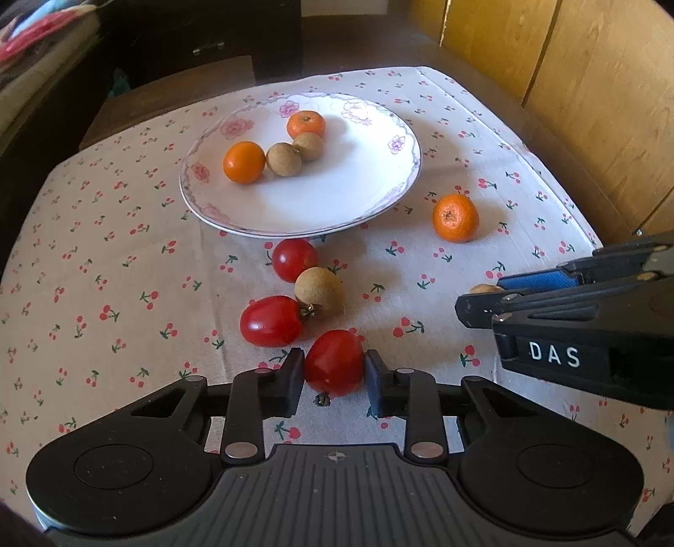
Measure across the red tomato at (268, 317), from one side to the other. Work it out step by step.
True size ≈ 2.7 cm
Edge pixels: (266, 297), (273, 346)
Apparent size = √((273 - 266)² + (346 - 297)²) = 49 px
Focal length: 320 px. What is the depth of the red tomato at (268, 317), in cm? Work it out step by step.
Distance from the camera = focal length × true size / apparent size = 320 × 2.7 / 49 = 17.6 cm
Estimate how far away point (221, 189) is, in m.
0.232
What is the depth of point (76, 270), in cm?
20.4
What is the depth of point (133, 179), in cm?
26.5
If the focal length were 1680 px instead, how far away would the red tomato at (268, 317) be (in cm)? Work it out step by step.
Distance from the camera = focal length × true size / apparent size = 1680 × 2.7 / 49 = 92.6 cm
